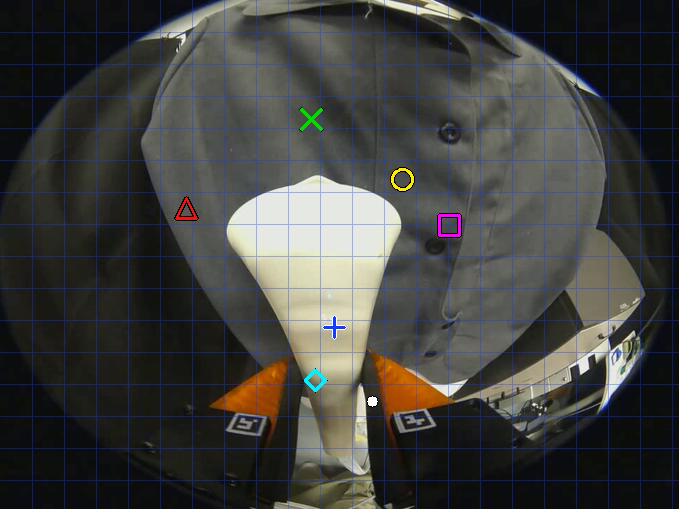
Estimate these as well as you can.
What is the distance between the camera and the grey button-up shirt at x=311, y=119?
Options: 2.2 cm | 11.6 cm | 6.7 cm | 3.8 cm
11.6 cm
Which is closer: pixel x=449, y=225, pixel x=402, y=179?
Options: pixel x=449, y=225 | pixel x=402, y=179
pixel x=402, y=179
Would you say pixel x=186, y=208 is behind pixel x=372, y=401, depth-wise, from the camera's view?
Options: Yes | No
Yes
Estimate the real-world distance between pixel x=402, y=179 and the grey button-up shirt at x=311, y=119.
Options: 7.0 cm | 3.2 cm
7.0 cm
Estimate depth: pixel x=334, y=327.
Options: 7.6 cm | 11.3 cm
11.3 cm
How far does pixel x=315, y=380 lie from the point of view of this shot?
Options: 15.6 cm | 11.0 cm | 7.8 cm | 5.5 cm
11.0 cm
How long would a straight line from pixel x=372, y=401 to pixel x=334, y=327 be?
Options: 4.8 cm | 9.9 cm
4.8 cm
